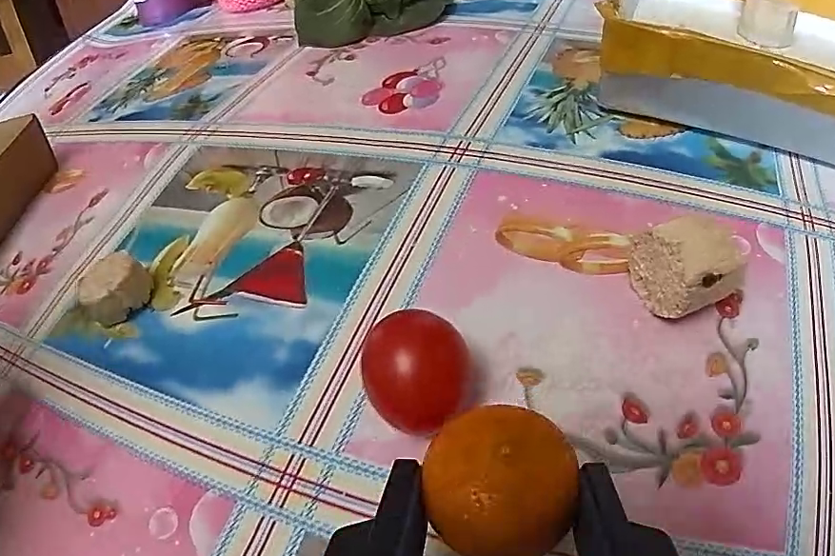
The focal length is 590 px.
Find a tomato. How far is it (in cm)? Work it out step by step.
Pixel: (415, 366)
Endpoints: (415, 309), (415, 434)
Size in pixels = 434 − 309 = 125 px
Real size ≈ 3.2 cm
Depth = focal length × real size ÷ size in pixels = 590 × 3.2 ÷ 125 = 15.1 cm
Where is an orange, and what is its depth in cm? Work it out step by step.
Pixel: (500, 468)
Endpoints: (422, 484), (577, 484)
Size in pixels = 577 − 422 = 155 px
Real size ≈ 3.0 cm
Depth = focal length × real size ÷ size in pixels = 590 × 3.0 ÷ 155 = 11.4 cm
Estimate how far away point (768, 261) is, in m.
0.196
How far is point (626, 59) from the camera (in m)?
0.231
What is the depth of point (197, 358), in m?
0.178
